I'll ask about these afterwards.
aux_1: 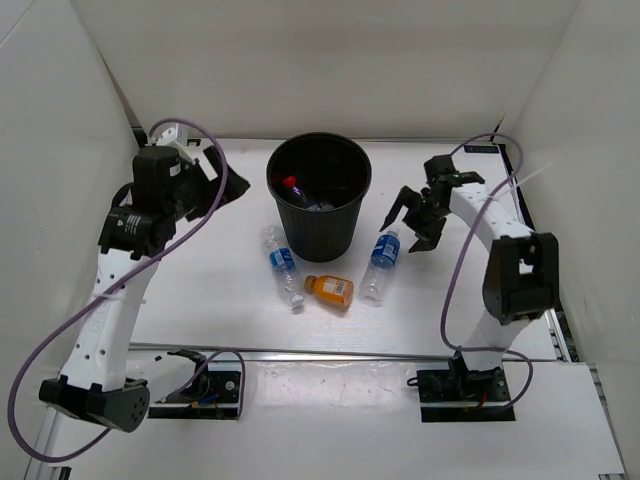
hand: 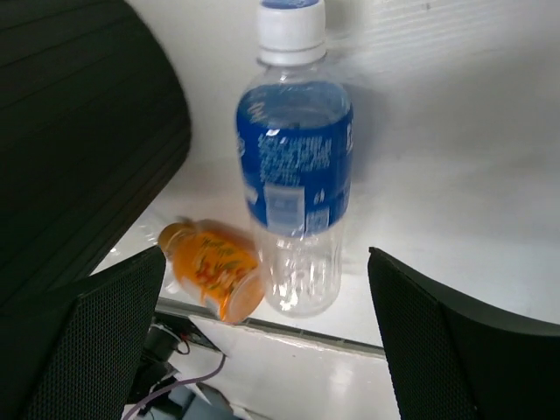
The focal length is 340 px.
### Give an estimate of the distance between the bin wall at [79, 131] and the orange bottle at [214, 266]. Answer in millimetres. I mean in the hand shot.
162

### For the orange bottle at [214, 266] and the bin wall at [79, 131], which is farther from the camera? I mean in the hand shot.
orange bottle

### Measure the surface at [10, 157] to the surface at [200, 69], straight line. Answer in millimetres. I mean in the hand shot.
117

